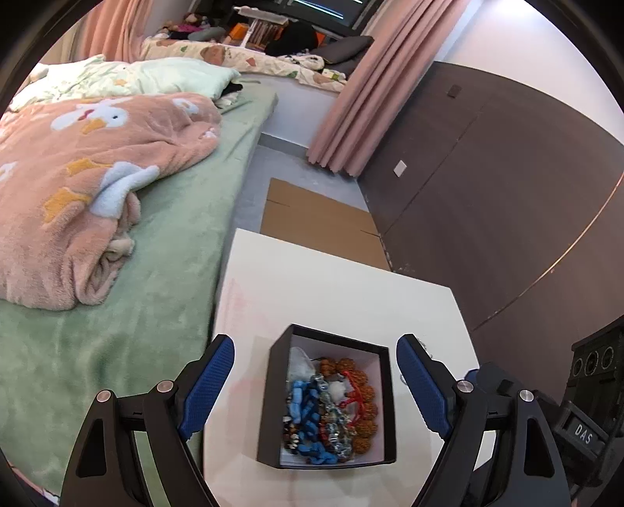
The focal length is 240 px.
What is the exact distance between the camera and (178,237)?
263 mm

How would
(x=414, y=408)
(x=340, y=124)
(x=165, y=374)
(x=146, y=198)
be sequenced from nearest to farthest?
(x=165, y=374) < (x=414, y=408) < (x=146, y=198) < (x=340, y=124)

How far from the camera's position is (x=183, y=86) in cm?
45.0

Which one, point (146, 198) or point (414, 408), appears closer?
point (414, 408)

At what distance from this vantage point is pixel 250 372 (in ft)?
0.672

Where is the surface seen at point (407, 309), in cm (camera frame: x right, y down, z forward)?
(15.0, 6.2, 36.1)

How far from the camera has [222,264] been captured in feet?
0.925

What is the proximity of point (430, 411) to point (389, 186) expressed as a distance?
147.3 centimetres

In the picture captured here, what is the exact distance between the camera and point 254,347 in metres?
0.223

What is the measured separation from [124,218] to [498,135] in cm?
118.8

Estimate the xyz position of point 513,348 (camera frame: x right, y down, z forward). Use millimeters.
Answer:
(612, 238, 518)

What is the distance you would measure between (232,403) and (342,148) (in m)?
1.610

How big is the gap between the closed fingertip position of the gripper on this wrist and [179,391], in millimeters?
79

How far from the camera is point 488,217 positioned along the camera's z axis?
0.709m

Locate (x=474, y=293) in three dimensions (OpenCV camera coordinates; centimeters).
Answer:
(57.1, 7.9, 71.8)

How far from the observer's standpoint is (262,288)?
271mm

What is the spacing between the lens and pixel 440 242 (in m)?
0.927

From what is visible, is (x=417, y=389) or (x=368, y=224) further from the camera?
(x=368, y=224)

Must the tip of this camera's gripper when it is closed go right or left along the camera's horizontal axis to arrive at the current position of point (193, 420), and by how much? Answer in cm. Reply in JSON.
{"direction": "left", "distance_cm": 4.1}

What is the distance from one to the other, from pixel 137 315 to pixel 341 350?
20.1cm

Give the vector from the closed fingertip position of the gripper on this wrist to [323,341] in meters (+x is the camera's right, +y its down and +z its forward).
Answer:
(0.008, 0.027, 0.074)

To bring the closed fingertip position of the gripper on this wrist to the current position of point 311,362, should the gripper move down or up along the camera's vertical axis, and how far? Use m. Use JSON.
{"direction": "down", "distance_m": 0.048}

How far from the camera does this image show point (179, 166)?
329 mm

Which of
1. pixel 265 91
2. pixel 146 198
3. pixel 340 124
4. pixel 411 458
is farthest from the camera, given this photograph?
pixel 340 124

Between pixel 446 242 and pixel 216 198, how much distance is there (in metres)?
0.895

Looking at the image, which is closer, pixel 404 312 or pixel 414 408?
pixel 414 408

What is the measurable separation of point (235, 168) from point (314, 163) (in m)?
1.406
